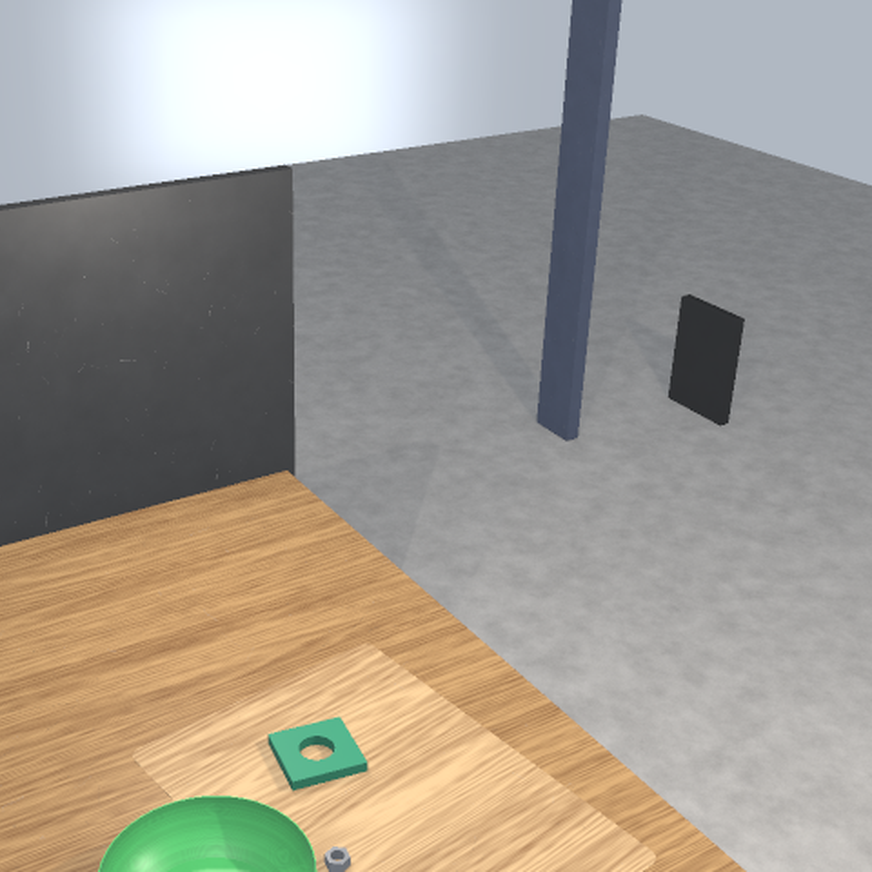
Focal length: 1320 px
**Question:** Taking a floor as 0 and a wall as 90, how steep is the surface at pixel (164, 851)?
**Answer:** about 42°

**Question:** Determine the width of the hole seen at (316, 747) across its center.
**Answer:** about 3 cm

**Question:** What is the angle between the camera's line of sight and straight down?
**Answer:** about 63°

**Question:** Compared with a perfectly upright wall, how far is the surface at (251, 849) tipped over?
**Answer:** about 51°

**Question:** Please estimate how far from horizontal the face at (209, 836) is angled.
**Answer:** about 43°

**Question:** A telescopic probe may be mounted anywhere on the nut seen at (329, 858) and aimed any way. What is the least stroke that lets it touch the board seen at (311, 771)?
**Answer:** about 9 cm

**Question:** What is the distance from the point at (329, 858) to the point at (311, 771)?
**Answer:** about 11 cm

